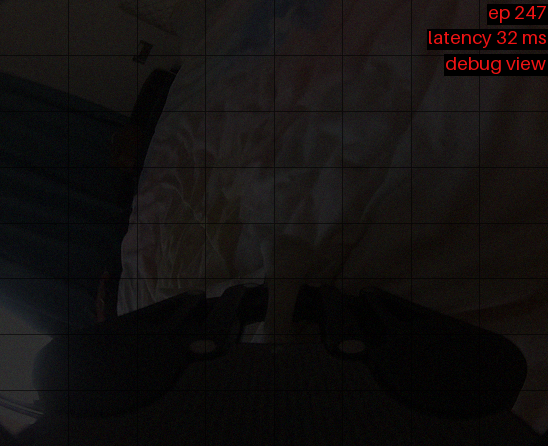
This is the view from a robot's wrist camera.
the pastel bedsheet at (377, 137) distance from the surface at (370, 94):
3.5 cm.
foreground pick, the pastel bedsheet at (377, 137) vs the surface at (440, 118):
The surface at (440, 118).
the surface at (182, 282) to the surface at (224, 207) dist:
11.2 cm.
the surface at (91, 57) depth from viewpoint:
101.2 cm.
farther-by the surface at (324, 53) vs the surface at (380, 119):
5.4 cm.
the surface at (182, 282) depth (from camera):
29.4 cm.
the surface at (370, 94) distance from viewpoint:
14.9 cm.
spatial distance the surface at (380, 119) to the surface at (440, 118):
4.1 cm.
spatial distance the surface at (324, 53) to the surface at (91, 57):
164.8 cm.
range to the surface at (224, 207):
27.8 cm.
